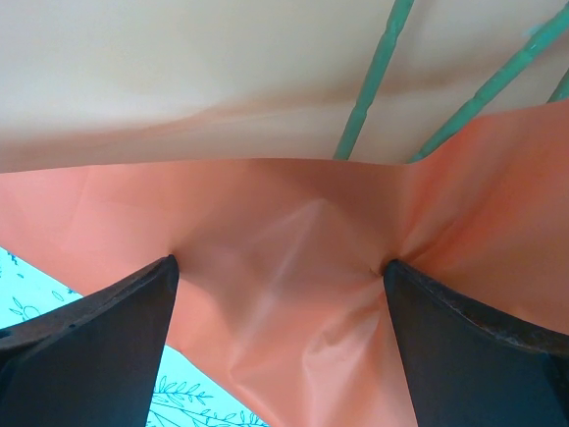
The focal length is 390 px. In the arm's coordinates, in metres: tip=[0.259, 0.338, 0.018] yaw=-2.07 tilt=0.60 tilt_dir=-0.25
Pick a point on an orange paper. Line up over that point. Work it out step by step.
Orange paper: at (284, 243)
Spot straight below the gripper: (280, 267)
Offset right in the picture ≈ 0.003 m
Offset up in the picture ≈ 0.012 m
Picture right, in the arm's axes = (cos(yaw), sin(yaw)) = (cos(-2.07), sin(-2.07)) = (-0.479, -0.878)
Picture up, in the arm's axes = (-sin(yaw), cos(yaw)) = (0.878, -0.479)
Move = offset right × picture right + offset up × picture up = 0.003 × (-0.479, -0.878) + 0.012 × (0.878, -0.479) = (0.009, -0.008) m
Target = tip + move = (0.259, 0.338) + (0.009, -0.008) = (0.268, 0.330) m
Length of the move = √(0.009² + (-0.008)²) = 0.012 m
Lined up before moving (within 0.02 m)? 0.012 < 0.02, so yes
